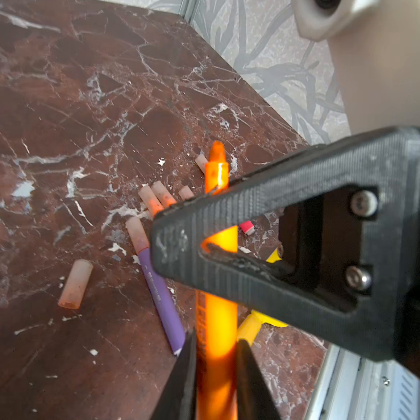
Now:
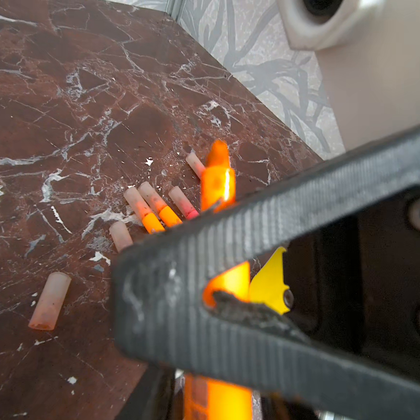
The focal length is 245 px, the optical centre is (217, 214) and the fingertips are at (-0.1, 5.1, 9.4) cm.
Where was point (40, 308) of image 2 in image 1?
[67, 289]
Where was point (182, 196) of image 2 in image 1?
[191, 194]
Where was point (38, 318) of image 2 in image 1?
[66, 297]
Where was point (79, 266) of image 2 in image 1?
[100, 255]
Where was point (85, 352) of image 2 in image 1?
[104, 329]
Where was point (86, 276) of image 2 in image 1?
[105, 264]
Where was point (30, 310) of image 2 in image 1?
[59, 291]
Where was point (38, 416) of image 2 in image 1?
[67, 379]
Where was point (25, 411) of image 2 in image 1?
[56, 374]
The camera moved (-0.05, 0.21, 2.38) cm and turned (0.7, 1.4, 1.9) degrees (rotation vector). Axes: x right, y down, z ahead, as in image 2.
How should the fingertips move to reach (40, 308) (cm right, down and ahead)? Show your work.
In image 1: (67, 289)
Lens distortion: small
With the camera's turn undone = (67, 289) rotated by (-0.7, -1.4, -1.9) degrees = (61, 299)
Shift in x = 61 - 40 = 21 px
Pixels from centre = 61 - 217 = -156 px
Depth = (focal length × move right - pixels from centre × move ahead) / shift = (245 × (-0.05) - (-156) × 2.38) / 21 = (-12.25 - (-371.28)) / 21 = 359.03 / 21 = 17.1 cm
Right of the camera ≈ -12.4 cm
Down from the camera ≈ 6.2 cm
Offset = (right, down, depth) - fingertips = (-12.4, 6.2, 17.1) - (-0.1, 5.1, 9.4) = (-12.3, 1.1, 7.7) cm
Would the fingertips close on that exact spot? no
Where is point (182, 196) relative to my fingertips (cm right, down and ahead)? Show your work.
In image 1: (191, 194)
Lens distortion: small
With the camera's turn undone = (191, 194) rotated by (-0.7, -1.4, -1.9) degrees = (184, 198)
Shift in x = 184 - 182 = 2 px, too small to triangulate
Depth ≈ 29.0 cm
Right of the camera = (x - centre x) × depth / focal length = (182 - 217) × 29.0 / 245 = -4.1 cm
Down from the camera = (y - centre y) × depth / focal length = (196 - 214) × 29.0 / 245 = -2.1 cm
Offset = (right, down, depth) - fingertips = (-4.1, -2.1, 29.0) - (-0.1, 5.1, 9.4) = (-4.0, -7.2, 19.6) cm
Would the fingertips close on that exact spot? no
